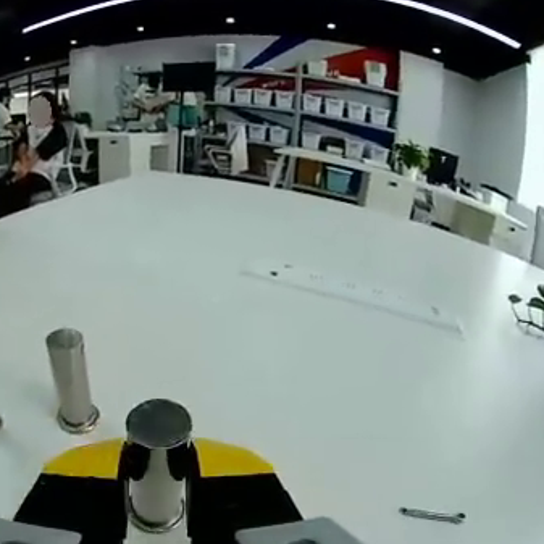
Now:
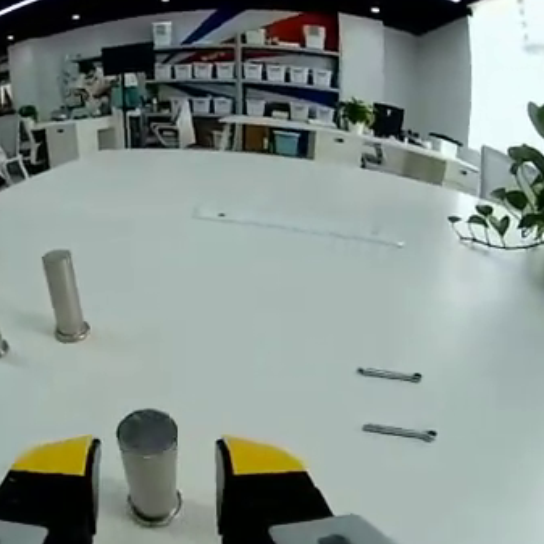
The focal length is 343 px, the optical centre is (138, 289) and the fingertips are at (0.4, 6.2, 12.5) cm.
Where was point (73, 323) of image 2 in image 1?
[79, 412]
